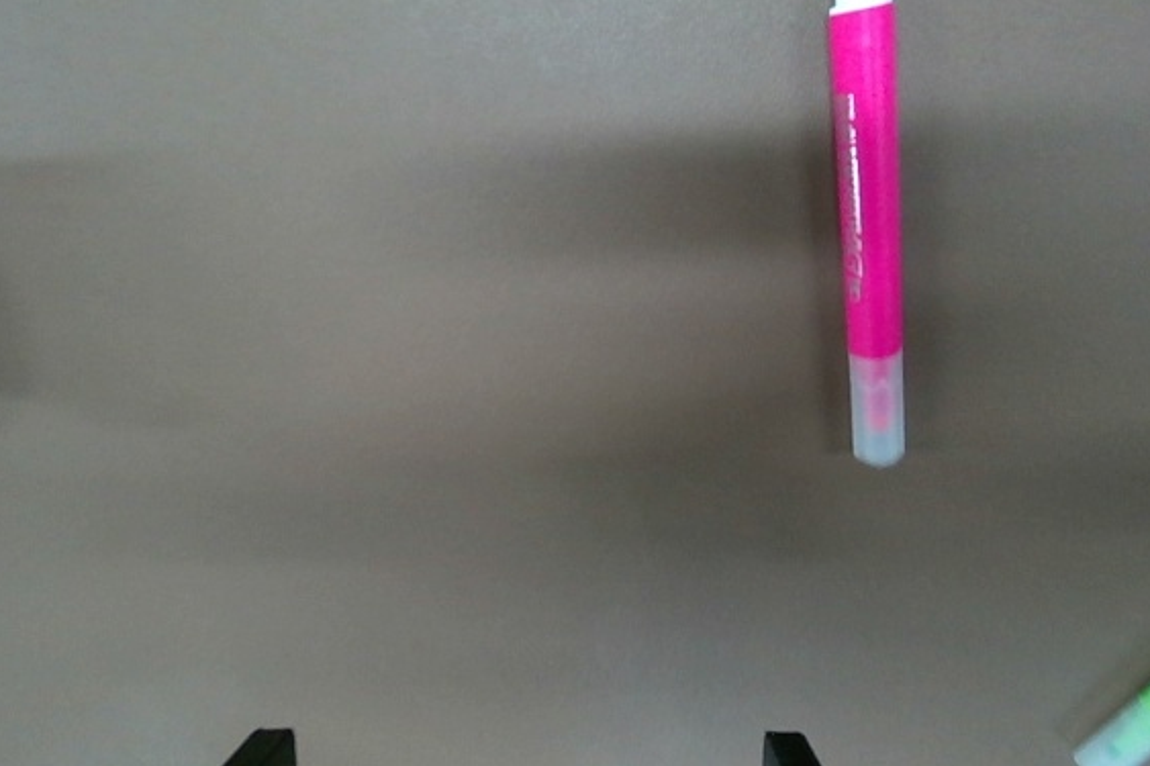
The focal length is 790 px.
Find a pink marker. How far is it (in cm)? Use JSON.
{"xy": [865, 78], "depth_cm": 20.0}
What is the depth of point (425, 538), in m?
0.291
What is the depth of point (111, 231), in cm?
25.0
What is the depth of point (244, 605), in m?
0.316
